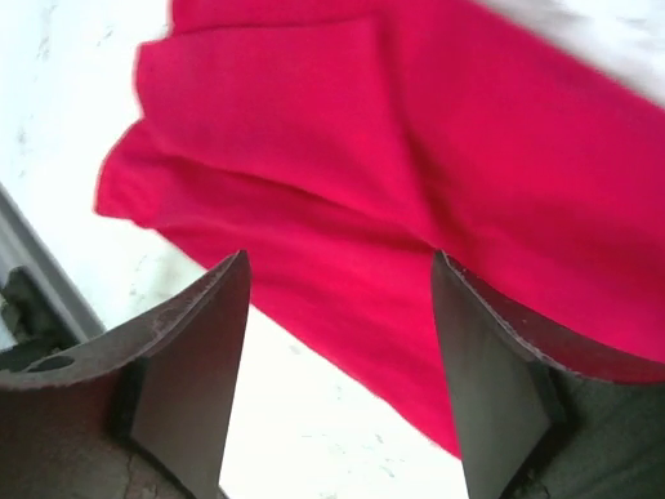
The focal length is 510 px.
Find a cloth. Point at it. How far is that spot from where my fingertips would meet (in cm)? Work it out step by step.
Where the fingertips would meet: at (339, 267), depth ≈ 14.9 cm
Cloth: at (346, 121), depth ≈ 25.2 cm
Ahead = object depth - fingertip depth = 25.2 - 14.9 = 10.3 cm
Right of the fingertips ≈ 0.2 cm
Down from the fingertips ≈ -5.8 cm
Straight-line distance = sqrt(ahead^2 + right^2 + down^2) = sqrt(10.3^2 + 0.2^2 + (-5.8)^2) = 11.8 cm
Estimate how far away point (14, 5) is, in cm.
42.9
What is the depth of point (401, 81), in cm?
23.5
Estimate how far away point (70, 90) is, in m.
0.40
